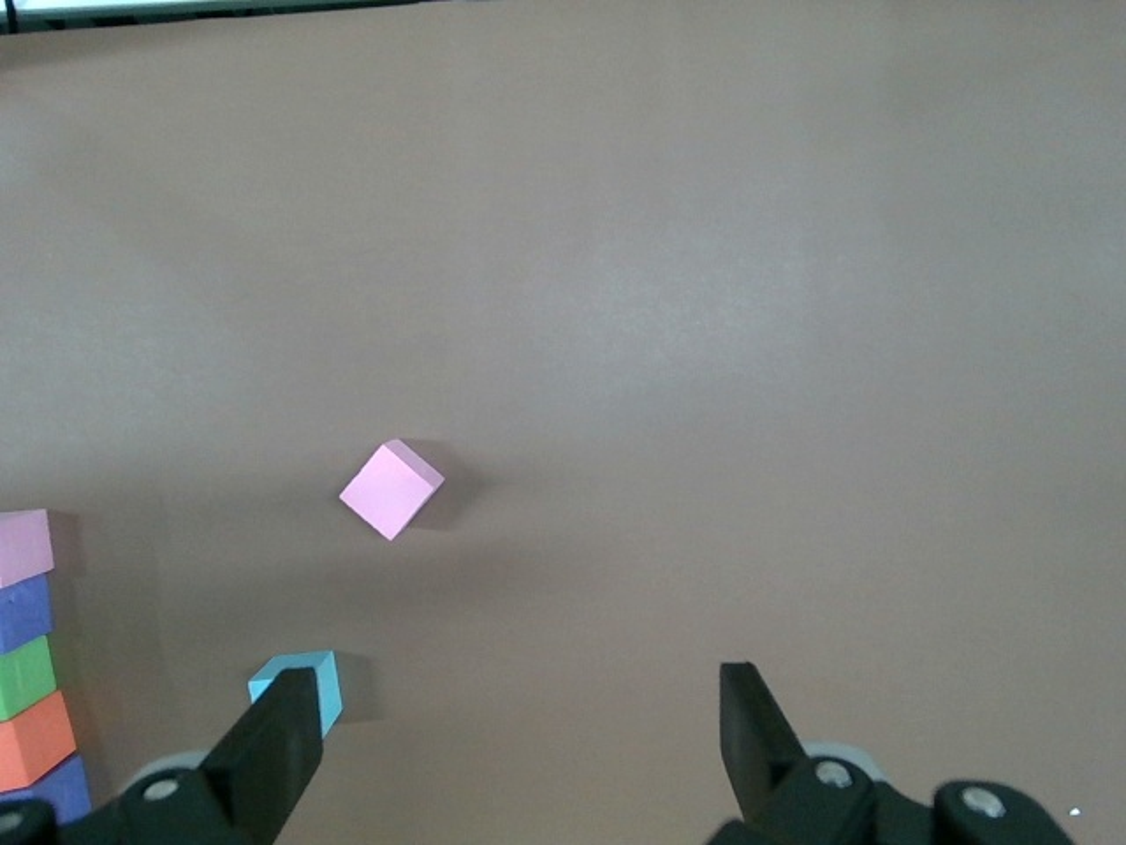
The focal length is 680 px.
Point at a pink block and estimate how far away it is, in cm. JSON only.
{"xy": [396, 483], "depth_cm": 58.5}
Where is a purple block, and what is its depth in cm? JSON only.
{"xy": [25, 602], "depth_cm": 62.0}
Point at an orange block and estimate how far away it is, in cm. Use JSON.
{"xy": [37, 738], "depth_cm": 62.2}
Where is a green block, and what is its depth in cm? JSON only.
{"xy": [32, 669], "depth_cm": 62.6}
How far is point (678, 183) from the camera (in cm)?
62.4
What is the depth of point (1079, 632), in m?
0.653
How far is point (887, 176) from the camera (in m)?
0.622
